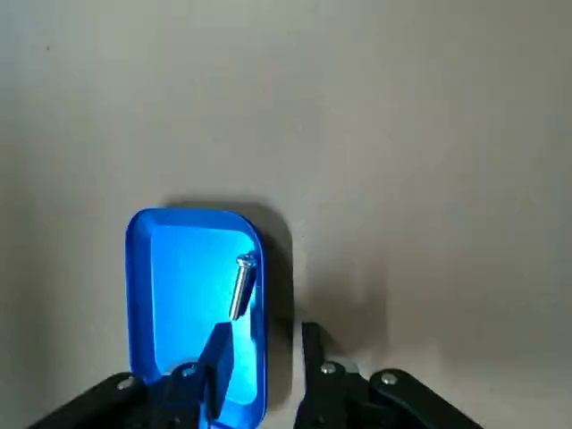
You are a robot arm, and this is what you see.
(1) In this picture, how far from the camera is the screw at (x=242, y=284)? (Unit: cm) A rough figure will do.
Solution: 16 centimetres
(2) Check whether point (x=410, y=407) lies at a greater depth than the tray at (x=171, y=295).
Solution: no
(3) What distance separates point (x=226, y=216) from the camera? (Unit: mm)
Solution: 162 millimetres
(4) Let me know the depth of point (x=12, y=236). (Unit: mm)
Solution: 270 millimetres
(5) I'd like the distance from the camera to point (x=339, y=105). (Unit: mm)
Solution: 144 millimetres
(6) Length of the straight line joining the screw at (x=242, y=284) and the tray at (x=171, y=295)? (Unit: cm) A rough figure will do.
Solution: 5 centimetres
